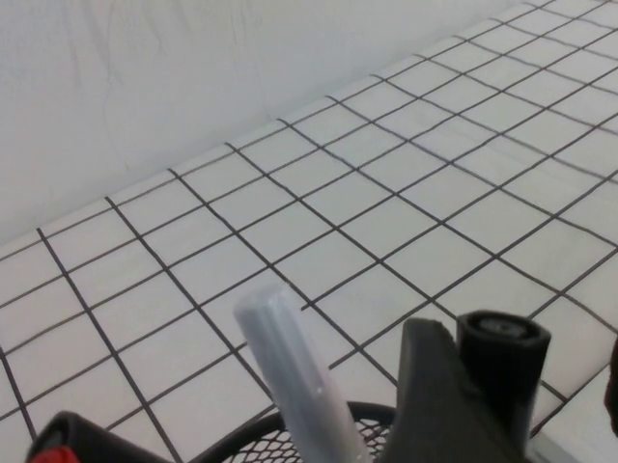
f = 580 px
Please report the distance between the lens and the surface at [235, 246]. In cm, please. Number only.
=> 35.4
The pale grey pen is it farther from camera than the surface at [579, 95]? Answer "can't see it" if you can't see it.
=> no
How far does the camera sit from the surface at [586, 255], in cm? Number only.
=> 31.0
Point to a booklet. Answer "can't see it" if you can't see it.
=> can't see it
